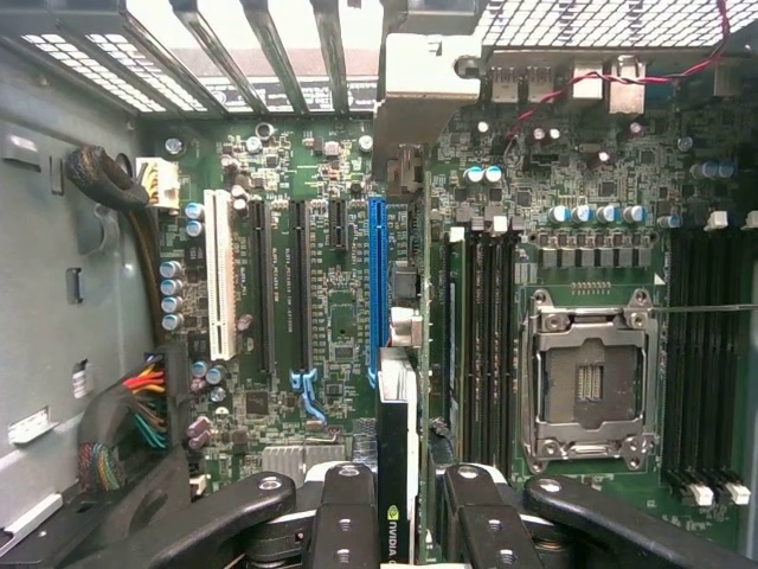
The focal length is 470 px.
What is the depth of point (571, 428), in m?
0.254
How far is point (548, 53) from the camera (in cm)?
21.1
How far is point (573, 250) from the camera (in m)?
0.247
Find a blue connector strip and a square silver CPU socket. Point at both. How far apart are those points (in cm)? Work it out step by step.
Blue connector strip: at (377, 286), depth ≈ 24.4 cm
Square silver CPU socket: at (589, 379), depth ≈ 25.4 cm
Gap in the image plane ≈ 12.7 cm
Depth gap = 25.4 - 24.4 = 1.0 cm
Total distance = sqrt(gap in the image plane^2 + depth gap^2) = sqrt(12.7^2 + 1.0^2) = 12.7 cm
